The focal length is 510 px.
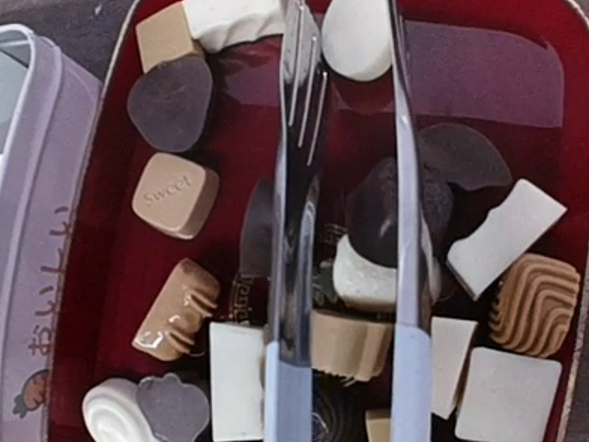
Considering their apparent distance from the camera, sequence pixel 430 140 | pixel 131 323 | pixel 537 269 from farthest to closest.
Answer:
pixel 131 323 > pixel 430 140 > pixel 537 269

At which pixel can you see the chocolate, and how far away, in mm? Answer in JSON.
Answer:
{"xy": [505, 396], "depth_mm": 126}

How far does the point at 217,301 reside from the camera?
15.7 cm

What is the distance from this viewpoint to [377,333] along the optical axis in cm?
13.7

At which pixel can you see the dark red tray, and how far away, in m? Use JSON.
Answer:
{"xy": [507, 23], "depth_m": 0.161}

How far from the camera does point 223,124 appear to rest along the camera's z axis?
0.180 metres

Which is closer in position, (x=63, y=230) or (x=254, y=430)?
(x=254, y=430)

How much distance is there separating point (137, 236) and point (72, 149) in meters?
0.040

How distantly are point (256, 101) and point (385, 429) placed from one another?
0.385 ft

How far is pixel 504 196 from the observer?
0.142m

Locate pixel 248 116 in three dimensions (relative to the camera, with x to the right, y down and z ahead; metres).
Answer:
(-0.016, -0.037, 0.179)

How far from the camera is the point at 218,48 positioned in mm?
180

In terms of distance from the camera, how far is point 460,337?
0.125 metres

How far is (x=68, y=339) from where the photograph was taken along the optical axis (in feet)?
0.543

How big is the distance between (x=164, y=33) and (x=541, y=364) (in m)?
0.164

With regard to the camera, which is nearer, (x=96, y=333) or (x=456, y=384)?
(x=456, y=384)

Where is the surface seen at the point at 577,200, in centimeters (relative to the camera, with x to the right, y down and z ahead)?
(8.4, -0.8, 13.7)

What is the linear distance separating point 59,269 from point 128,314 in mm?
30

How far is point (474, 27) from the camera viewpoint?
16.6cm
